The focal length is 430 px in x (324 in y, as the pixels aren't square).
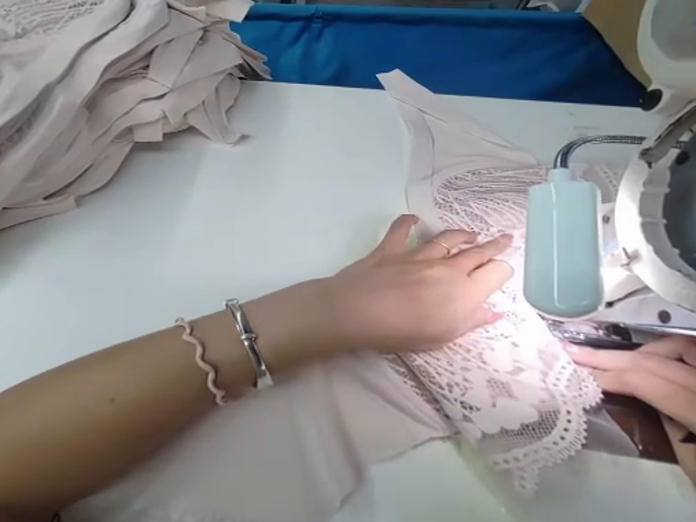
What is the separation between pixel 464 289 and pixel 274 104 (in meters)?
0.32

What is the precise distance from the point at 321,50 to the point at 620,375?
66.4cm

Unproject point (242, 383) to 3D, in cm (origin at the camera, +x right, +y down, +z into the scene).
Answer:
(-5.7, 8.3, 23.5)

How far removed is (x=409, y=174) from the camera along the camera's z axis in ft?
1.34

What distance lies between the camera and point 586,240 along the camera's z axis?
0.21 meters

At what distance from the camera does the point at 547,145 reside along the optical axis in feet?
1.49

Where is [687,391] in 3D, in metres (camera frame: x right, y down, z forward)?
(0.160, 0.080, 0.280)

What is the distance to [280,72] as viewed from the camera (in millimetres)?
665

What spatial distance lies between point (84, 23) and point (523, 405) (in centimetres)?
43.4

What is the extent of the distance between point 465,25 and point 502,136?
1.115 ft

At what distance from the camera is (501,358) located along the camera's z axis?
32.1cm

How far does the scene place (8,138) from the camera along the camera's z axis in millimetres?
226

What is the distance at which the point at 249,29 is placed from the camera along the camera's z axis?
611 millimetres

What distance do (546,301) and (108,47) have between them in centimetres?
34.8

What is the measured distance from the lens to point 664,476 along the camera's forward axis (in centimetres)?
31.3

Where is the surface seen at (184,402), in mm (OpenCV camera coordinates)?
(-82, 92, 220)

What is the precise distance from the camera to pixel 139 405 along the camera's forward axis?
0.678 ft
